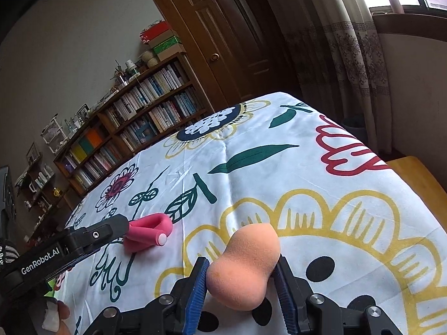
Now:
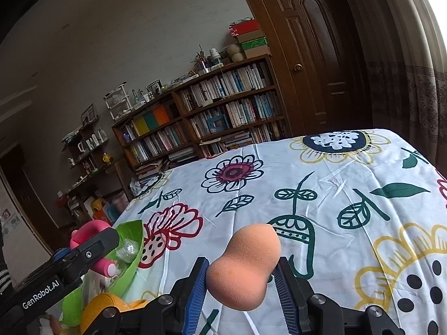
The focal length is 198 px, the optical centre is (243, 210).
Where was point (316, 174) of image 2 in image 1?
[169, 168]
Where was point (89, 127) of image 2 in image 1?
[35, 166]
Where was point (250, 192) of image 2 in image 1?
[117, 204]
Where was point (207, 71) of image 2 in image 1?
[125, 84]
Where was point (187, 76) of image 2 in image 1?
[110, 94]
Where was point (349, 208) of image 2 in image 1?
[178, 199]
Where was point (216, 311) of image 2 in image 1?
[80, 317]
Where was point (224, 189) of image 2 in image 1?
[105, 206]
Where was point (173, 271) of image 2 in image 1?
[68, 289]
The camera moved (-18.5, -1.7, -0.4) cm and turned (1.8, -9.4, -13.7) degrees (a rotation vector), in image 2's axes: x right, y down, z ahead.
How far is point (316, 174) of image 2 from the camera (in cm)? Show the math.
Match in image 1: (169, 168)
Lens distortion: too large to triangulate
Depth by eye ≈ 33.4 cm
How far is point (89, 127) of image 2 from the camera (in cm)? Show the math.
Match in image 1: (35, 166)
Lens distortion: too large to triangulate
Depth by eye ≈ 170.1 cm
